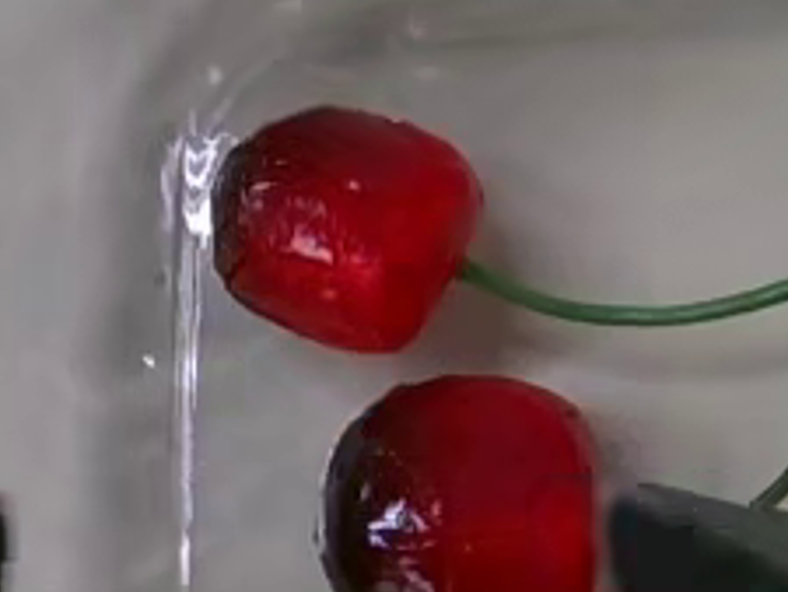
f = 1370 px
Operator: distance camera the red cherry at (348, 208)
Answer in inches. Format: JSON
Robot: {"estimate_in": 5.7}
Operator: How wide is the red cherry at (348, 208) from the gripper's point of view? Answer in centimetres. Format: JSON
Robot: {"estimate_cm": 2.8}
